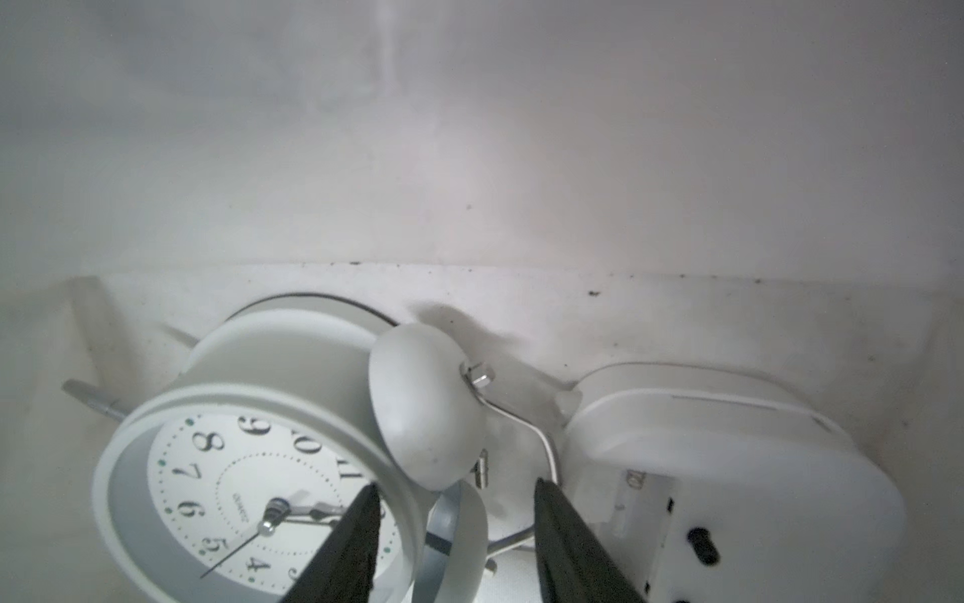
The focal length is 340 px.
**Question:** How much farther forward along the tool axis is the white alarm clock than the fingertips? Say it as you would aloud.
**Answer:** two centimetres

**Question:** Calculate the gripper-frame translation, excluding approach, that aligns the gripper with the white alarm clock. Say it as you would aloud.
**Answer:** left seven centimetres and up zero centimetres

